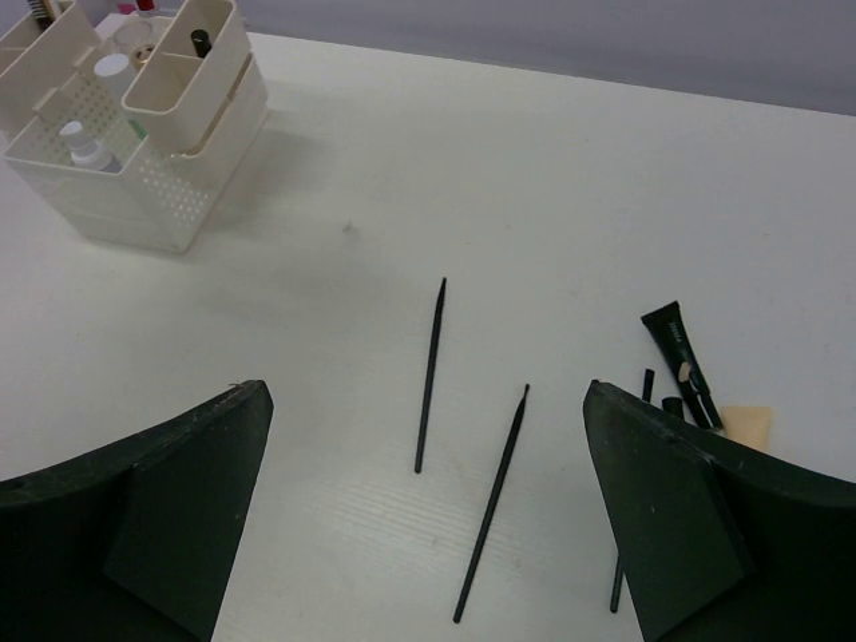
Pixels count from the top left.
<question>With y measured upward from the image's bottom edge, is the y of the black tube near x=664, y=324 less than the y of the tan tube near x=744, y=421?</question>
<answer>no</answer>
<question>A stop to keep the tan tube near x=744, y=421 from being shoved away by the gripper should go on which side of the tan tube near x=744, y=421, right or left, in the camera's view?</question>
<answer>right</answer>
